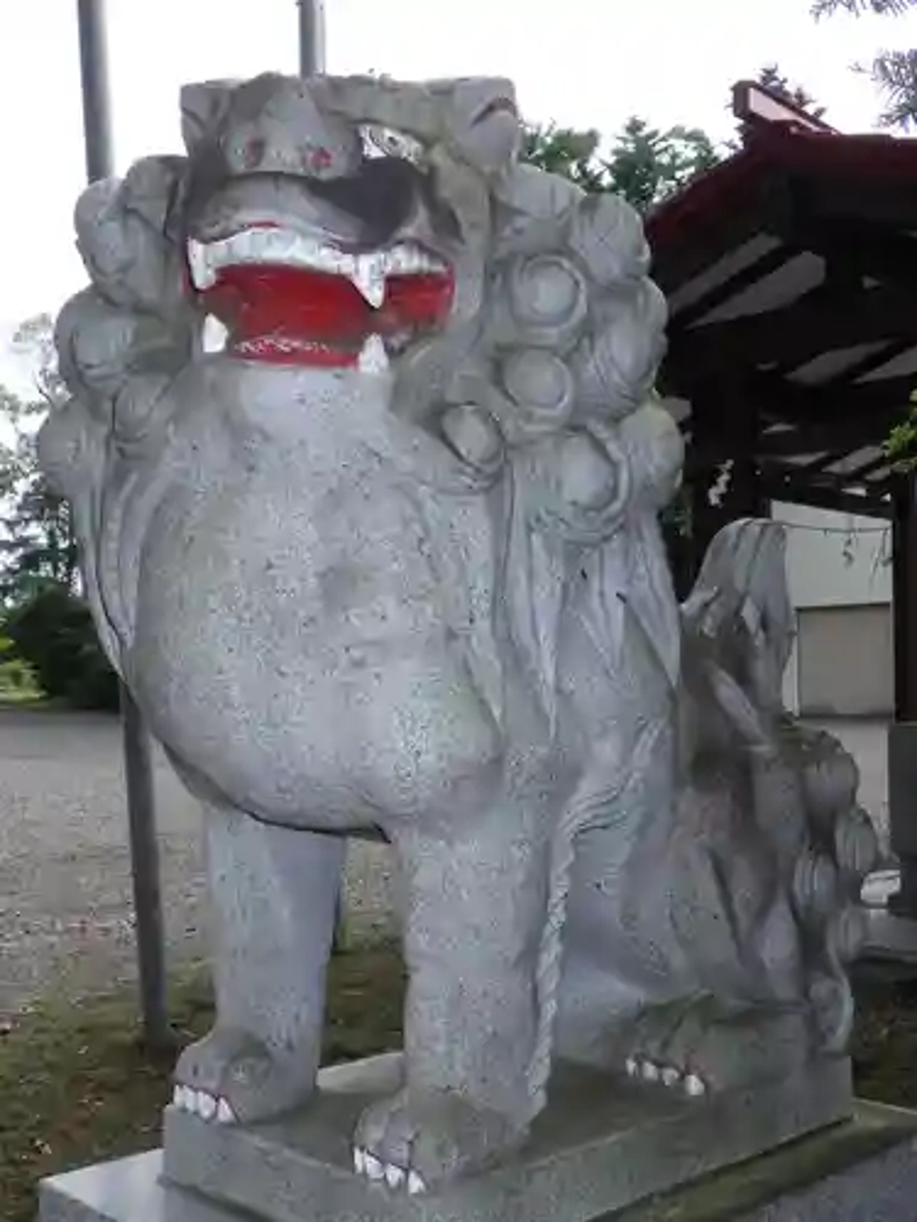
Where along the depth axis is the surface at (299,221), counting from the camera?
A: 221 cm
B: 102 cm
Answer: A
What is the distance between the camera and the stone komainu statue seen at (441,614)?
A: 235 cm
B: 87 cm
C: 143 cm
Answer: A
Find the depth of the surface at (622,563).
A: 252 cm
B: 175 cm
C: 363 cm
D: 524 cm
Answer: A
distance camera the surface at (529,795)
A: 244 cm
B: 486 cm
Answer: A
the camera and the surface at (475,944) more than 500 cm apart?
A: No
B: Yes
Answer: A
